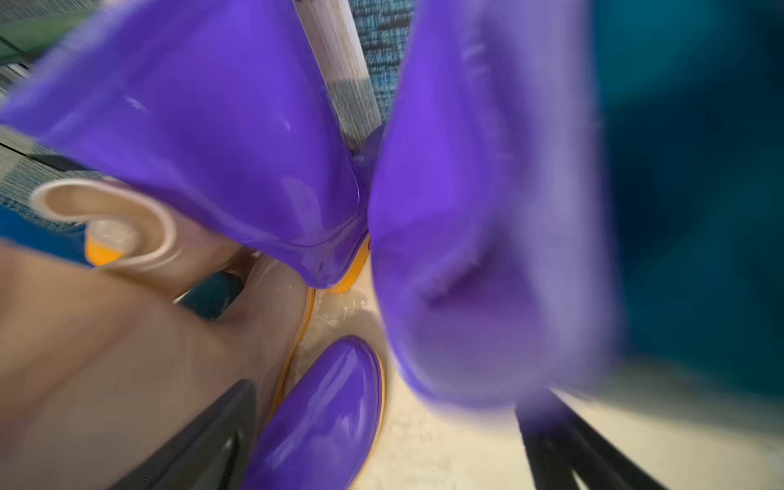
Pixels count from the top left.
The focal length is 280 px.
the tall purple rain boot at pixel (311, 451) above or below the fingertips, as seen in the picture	below
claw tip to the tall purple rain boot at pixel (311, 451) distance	189 mm
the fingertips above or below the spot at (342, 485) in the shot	above
